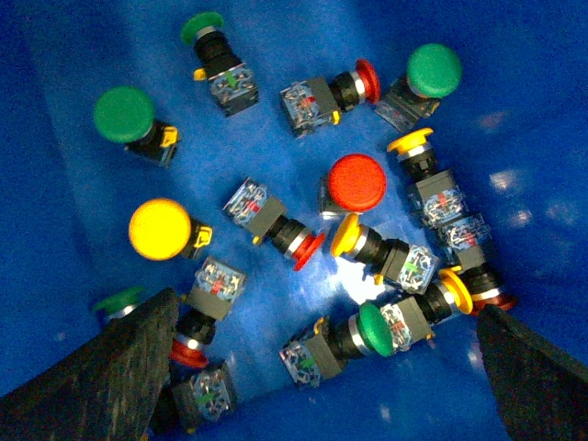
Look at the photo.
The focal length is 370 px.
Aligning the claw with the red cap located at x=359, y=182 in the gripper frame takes 3.4 centimetres right and 2.5 centimetres down.
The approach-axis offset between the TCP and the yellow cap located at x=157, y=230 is 12.1 centimetres.
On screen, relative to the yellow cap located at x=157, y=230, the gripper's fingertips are lower.
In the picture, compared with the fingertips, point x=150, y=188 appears higher.
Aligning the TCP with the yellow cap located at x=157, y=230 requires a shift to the left.
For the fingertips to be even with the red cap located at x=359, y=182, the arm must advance 14.2 centimetres.
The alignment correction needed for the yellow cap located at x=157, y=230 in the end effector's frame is 9.4 centimetres left and 4.8 centimetres down.
